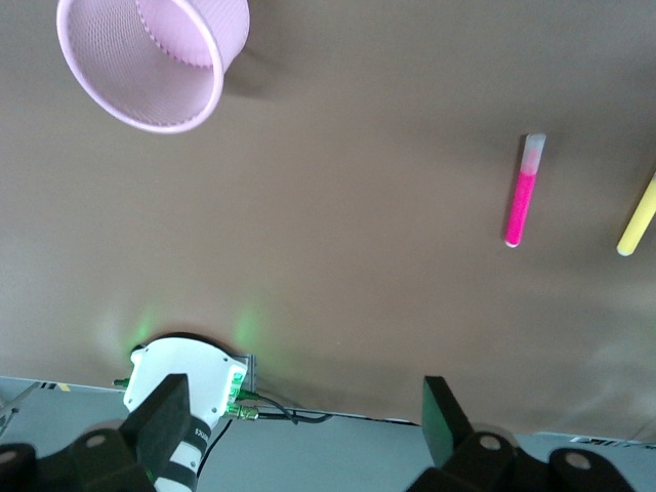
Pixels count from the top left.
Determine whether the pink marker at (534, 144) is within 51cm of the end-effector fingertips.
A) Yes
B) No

A

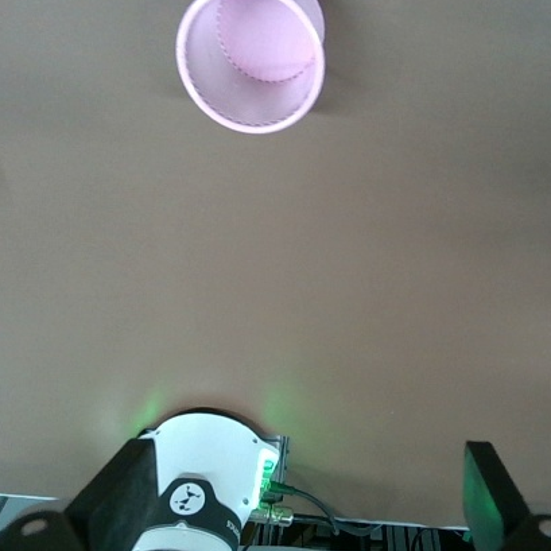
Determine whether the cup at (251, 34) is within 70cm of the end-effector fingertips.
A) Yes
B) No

A

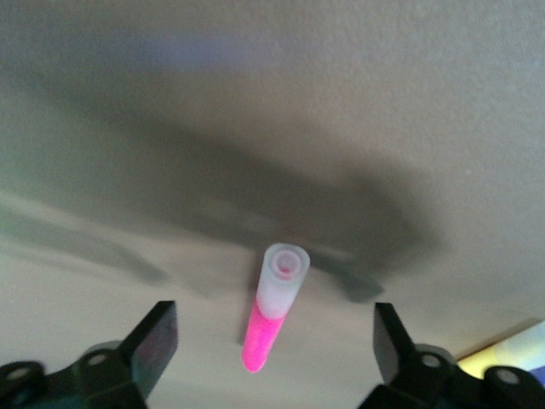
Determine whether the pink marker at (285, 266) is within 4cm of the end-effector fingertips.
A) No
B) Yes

A

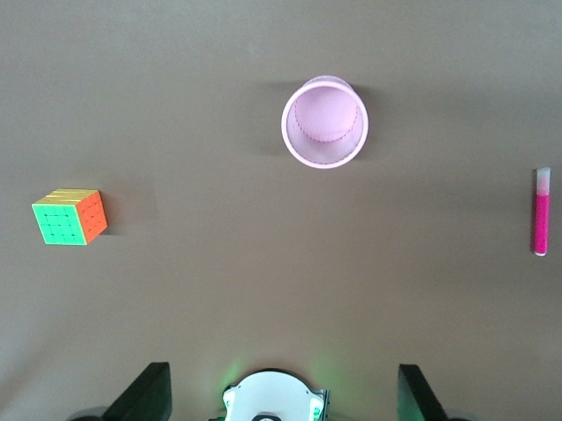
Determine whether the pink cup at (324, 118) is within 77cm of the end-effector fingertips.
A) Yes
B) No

A

